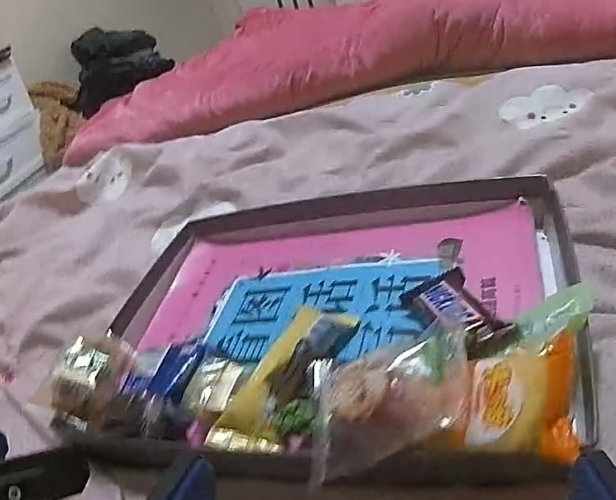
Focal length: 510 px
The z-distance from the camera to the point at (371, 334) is 297 millimeters.
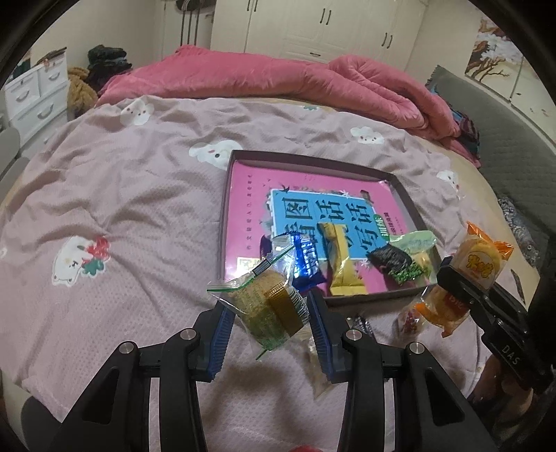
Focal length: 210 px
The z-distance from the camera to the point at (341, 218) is 293 millimeters.
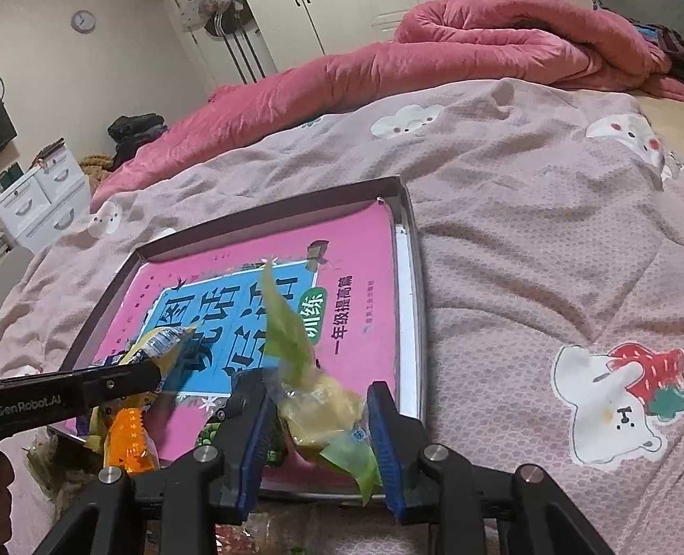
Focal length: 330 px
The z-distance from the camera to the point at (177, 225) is 383 millimeters.
